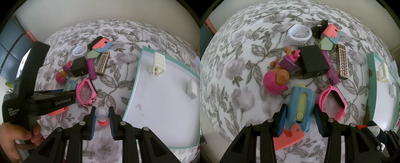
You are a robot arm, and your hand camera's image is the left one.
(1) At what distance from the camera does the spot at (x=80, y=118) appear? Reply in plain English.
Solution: Roughly 0.173 metres.
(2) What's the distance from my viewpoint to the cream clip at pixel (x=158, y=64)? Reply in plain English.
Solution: Roughly 0.126 metres.
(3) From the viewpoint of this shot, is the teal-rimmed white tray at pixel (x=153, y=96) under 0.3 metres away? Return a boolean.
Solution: true
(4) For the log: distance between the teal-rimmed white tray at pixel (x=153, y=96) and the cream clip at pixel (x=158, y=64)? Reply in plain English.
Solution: About 0.074 metres apart.
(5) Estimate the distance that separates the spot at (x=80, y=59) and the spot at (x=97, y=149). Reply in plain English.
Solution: It's about 0.242 metres.
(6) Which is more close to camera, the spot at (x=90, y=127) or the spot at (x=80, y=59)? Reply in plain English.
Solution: Should be the spot at (x=90, y=127).
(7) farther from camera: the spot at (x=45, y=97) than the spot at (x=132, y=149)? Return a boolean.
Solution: true
